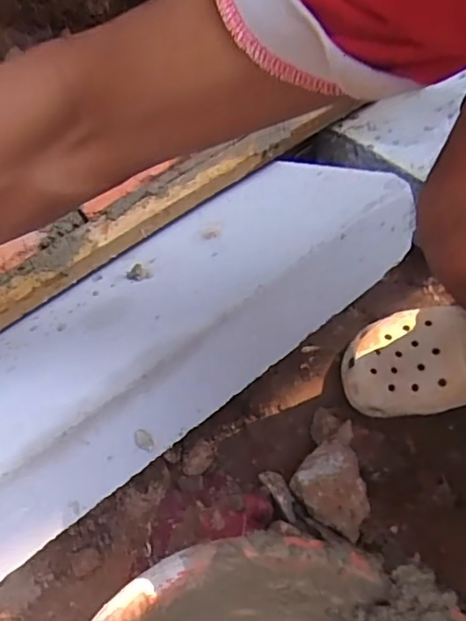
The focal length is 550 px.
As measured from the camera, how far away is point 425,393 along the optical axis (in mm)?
560

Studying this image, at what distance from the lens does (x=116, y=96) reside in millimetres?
271

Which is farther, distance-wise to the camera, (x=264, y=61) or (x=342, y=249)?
(x=342, y=249)

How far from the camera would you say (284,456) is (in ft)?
1.857

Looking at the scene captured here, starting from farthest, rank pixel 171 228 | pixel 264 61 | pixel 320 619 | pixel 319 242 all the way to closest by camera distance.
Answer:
1. pixel 171 228
2. pixel 319 242
3. pixel 320 619
4. pixel 264 61

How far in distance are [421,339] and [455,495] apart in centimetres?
15.8

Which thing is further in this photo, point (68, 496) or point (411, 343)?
point (411, 343)

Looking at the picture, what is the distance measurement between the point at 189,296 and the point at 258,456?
7.90 inches

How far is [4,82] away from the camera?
0.894 ft

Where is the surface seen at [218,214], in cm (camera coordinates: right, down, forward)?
(-1.8, -8.8, 55.6)

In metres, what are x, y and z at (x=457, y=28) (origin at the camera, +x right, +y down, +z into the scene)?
(0.072, -0.091, 0.213)

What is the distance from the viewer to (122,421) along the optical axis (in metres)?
0.390

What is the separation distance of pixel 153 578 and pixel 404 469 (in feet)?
1.026

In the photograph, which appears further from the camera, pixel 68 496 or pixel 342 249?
pixel 342 249

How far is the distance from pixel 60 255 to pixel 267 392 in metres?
0.254

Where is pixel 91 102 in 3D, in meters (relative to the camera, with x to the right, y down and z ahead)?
(-0.070, -0.097, 0.276)

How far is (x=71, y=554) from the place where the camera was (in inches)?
18.59

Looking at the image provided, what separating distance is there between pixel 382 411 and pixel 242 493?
171 mm

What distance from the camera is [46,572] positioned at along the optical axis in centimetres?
46.5

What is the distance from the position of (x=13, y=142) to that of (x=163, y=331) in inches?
7.15

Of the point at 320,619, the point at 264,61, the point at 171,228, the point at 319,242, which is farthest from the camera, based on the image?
the point at 171,228

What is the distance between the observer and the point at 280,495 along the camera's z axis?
1.609 ft

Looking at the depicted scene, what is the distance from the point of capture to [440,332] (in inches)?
23.24
